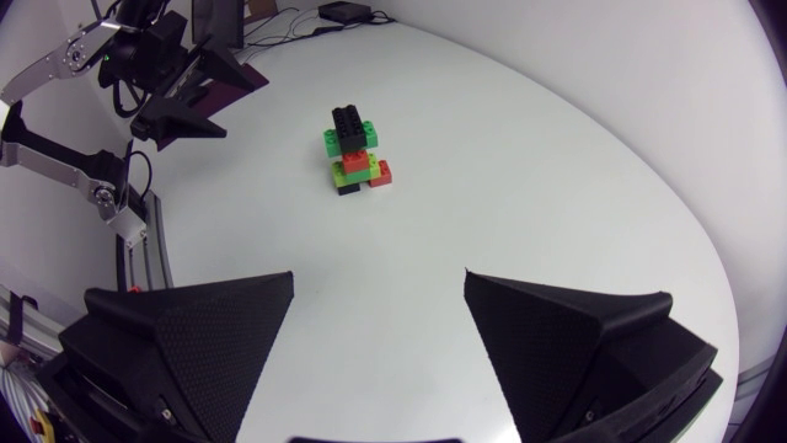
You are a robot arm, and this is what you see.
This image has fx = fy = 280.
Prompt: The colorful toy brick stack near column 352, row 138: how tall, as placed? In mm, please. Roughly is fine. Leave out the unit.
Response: 117

